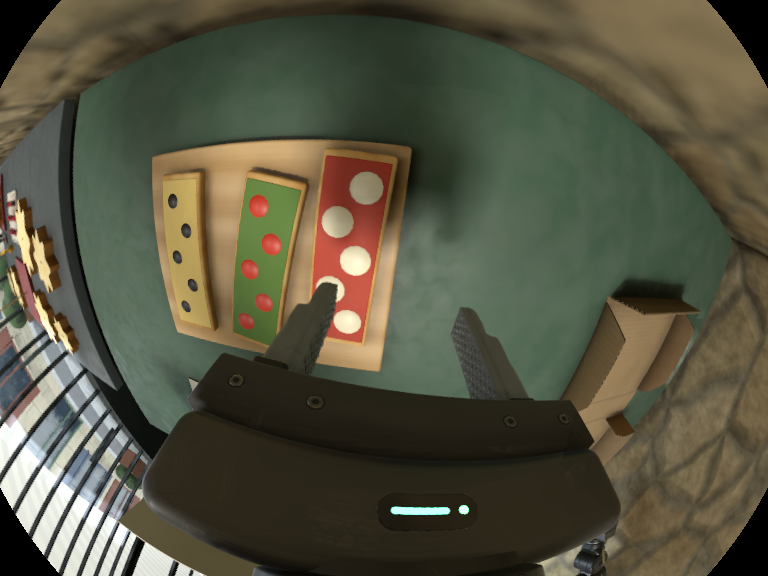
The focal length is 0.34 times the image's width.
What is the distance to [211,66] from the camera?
14.9cm

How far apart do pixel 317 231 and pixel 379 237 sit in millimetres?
49

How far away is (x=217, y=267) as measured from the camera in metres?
0.224

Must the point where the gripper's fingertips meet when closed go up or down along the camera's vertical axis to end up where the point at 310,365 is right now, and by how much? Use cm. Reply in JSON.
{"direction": "down", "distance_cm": 1.8}

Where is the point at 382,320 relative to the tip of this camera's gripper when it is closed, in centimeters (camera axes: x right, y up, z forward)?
(-0.9, -1.7, 9.0)

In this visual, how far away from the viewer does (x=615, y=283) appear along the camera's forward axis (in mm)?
231

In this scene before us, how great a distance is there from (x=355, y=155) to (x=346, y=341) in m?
0.162

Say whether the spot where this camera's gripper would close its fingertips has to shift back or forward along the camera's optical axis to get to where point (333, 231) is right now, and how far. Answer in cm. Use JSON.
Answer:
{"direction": "forward", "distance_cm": 4.3}

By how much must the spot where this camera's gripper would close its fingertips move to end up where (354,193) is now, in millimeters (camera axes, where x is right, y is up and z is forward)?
(-29, 83, 31)

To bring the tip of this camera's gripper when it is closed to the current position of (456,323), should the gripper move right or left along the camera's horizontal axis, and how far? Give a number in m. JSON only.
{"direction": "right", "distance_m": 0.035}

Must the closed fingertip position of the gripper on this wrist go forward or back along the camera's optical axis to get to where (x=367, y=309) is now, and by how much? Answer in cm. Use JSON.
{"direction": "forward", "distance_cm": 7.3}

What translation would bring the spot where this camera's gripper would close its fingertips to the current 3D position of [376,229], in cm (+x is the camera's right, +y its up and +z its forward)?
(-1.3, 5.7, 4.3)

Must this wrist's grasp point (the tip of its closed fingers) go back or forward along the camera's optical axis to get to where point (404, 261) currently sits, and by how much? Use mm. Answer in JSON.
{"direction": "forward", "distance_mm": 80}

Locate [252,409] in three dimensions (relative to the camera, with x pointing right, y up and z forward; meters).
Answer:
(-0.029, -0.027, 0.048)

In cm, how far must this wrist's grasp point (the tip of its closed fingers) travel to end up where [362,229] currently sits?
7.6

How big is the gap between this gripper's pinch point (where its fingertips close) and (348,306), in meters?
0.081

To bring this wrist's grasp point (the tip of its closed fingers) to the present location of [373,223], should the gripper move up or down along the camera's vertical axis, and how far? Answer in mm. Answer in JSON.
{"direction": "up", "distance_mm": 62}

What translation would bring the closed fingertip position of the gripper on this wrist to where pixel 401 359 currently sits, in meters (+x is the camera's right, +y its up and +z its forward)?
(0.011, -0.065, 0.127)

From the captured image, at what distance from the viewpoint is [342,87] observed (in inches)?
6.64

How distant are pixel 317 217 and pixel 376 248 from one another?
52 millimetres
